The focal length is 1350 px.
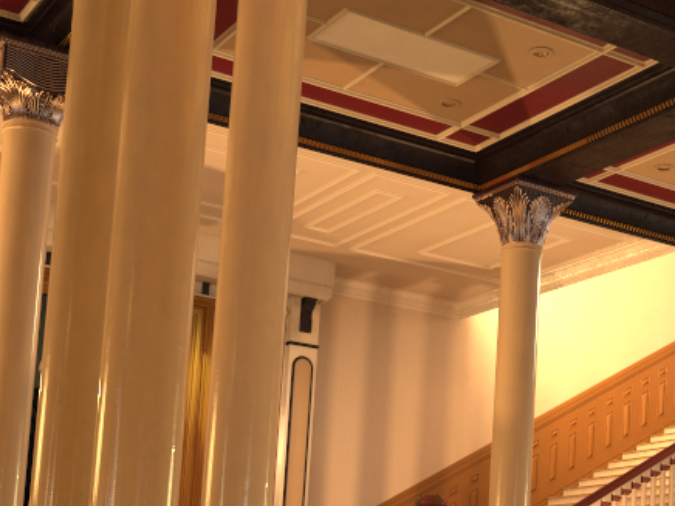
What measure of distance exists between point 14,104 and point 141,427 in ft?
16.1

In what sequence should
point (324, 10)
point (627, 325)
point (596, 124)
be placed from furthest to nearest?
point (627, 325), point (596, 124), point (324, 10)

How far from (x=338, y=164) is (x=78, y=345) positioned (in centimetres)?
682

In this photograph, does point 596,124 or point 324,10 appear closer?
point 324,10

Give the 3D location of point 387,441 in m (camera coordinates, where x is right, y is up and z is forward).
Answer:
(0.65, -2.32, 16.59)

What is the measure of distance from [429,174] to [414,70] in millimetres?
1564

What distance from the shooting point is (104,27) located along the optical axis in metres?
6.65

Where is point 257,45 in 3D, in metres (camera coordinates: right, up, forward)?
(-0.40, 1.01, 7.07)

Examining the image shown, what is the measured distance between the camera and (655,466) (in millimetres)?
13618

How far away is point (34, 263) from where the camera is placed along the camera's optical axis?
31.4 ft

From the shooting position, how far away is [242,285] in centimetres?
672

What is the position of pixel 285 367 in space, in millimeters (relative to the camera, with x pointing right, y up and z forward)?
(-579, -1338, 15831)

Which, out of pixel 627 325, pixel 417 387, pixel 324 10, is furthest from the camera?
pixel 627 325

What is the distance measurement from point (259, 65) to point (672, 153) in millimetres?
5700

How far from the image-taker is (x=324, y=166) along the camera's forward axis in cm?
1298

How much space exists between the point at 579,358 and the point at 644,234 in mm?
5602

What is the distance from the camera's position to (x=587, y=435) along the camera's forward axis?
18.1m

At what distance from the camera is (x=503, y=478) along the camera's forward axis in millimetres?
11128

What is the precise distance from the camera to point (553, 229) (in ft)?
47.0

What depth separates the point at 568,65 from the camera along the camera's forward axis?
10185 mm

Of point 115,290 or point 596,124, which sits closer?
point 115,290

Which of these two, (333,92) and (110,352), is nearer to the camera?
(110,352)

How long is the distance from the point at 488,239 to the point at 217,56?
5.16 meters
